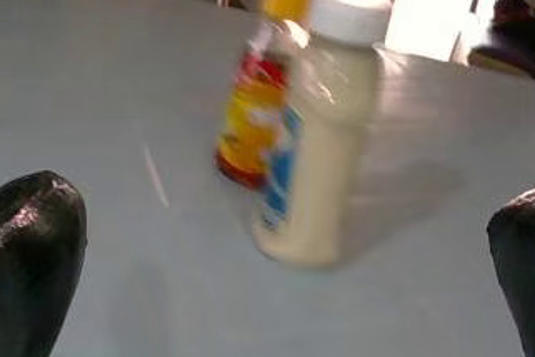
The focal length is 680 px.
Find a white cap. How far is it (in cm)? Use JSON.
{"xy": [352, 24], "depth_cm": 32.6}
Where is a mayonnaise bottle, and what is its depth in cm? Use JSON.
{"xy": [334, 89], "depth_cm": 33.6}
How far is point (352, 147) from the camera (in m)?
0.354
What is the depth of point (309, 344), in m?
0.321
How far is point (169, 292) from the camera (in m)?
0.343
